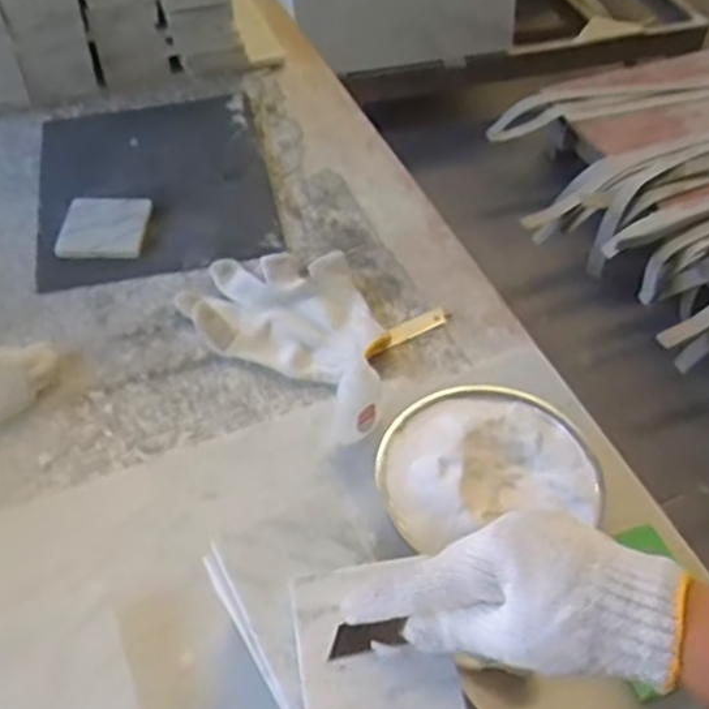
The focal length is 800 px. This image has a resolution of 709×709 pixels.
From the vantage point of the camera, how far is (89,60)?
89.2cm

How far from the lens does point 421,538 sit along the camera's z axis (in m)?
0.509

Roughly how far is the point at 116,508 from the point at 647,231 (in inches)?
61.07

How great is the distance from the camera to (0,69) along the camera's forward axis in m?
0.860

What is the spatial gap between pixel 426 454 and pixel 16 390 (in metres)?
0.321

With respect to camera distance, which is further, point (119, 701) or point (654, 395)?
point (654, 395)

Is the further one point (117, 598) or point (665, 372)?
point (665, 372)

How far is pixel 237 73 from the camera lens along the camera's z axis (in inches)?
38.08

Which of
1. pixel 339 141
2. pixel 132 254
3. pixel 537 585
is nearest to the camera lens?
pixel 537 585

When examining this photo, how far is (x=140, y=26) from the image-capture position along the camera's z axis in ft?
2.890

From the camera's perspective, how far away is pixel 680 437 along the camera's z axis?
65.92 inches

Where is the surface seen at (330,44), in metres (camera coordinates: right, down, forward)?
(-0.066, -0.853, 2.184)

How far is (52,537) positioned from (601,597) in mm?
376

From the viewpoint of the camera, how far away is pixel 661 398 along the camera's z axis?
5.515 ft

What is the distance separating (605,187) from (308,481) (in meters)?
1.602

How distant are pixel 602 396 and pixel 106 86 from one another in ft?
4.146

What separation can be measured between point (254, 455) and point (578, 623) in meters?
0.298

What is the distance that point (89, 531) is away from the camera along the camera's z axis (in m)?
0.548

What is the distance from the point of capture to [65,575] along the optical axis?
20.62 inches

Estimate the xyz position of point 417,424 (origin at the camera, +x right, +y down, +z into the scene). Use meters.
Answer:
(0.046, 0.050, 0.577)

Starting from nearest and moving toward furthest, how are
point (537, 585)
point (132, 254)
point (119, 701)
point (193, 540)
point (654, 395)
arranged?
point (537, 585)
point (119, 701)
point (193, 540)
point (132, 254)
point (654, 395)

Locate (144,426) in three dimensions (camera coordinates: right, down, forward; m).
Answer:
(-0.166, 0.057, 0.637)

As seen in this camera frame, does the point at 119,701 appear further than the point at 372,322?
No
